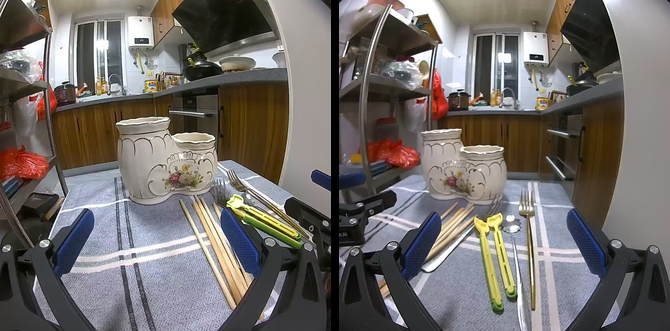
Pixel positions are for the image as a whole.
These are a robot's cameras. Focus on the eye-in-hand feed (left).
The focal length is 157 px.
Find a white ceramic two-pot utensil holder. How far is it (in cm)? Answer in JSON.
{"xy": [166, 163], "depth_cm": 22.8}
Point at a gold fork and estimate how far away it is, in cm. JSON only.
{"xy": [250, 188], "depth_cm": 26.8}
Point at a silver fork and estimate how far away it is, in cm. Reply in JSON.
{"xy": [221, 196], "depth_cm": 25.9}
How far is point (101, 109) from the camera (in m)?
1.477
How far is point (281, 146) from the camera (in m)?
0.381
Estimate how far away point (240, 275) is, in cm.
11.6
